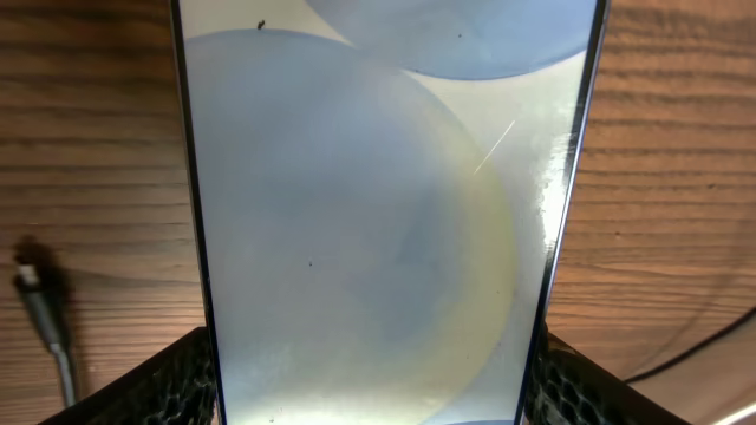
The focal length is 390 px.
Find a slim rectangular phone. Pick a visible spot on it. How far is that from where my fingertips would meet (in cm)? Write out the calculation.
Where the fingertips would meet: pixel (375, 348), depth ≈ 9.5 cm
Slim rectangular phone: pixel (386, 112), depth ≈ 6.7 cm
Forward = object depth − fingertip depth = 6.7 − 9.5 = -2.8 cm
Right of the fingertips ≈ 0.2 cm
Down from the fingertips ≈ -5.1 cm
Straight-line distance = √(forward² + right² + down²) = √((-2.8)² + 0.2² + (-5.1)²) = 5.8 cm
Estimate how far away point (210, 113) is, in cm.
6.5
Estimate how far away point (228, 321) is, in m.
0.080
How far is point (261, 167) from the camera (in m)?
0.069
